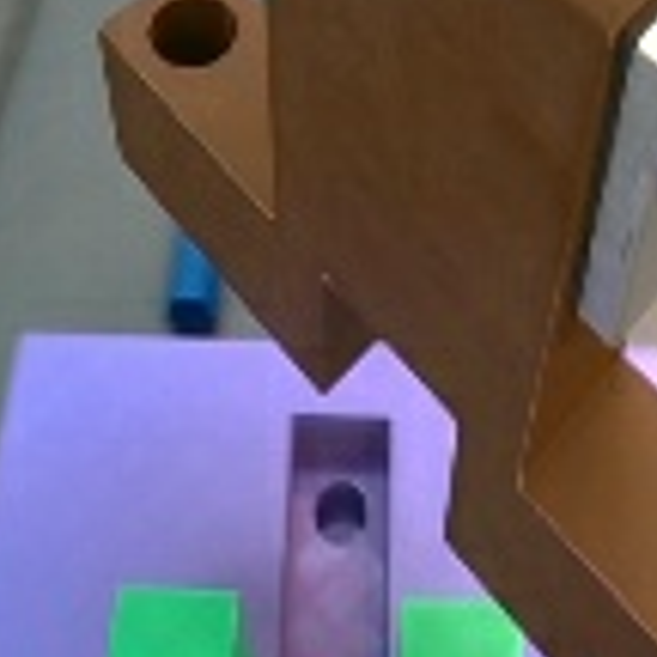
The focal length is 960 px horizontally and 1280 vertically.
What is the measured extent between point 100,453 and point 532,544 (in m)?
0.19

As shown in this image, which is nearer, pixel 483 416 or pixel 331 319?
pixel 483 416

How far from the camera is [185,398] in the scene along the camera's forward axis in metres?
0.33

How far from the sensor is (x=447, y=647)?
0.23m

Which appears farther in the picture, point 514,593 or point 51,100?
point 51,100

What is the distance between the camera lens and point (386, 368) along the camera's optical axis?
33.7 centimetres

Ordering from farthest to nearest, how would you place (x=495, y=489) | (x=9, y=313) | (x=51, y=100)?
1. (x=51, y=100)
2. (x=9, y=313)
3. (x=495, y=489)

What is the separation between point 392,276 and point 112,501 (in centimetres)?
17.7

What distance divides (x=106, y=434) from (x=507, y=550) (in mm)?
185

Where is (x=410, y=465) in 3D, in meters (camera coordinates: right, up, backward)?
(0.028, -0.034, -0.319)

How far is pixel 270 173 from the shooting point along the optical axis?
0.667 ft

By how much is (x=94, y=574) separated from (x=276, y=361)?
0.267 feet

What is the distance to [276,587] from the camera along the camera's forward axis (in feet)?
0.99

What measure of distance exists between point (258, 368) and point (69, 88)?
21.0 centimetres

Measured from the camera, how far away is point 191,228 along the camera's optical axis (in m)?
0.23

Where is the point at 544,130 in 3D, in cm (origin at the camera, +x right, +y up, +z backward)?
(2.8, 1.9, -12.1)

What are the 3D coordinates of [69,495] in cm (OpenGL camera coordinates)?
(-8.4, -4.1, -31.7)

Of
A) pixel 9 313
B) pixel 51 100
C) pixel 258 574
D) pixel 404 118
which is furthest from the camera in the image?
pixel 51 100

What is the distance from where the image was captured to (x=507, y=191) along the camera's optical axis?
13.2 cm

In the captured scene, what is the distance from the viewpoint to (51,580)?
0.30 m

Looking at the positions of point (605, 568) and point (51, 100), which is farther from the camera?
point (51, 100)

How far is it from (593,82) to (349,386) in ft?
0.74

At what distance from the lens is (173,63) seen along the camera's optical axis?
0.774 feet
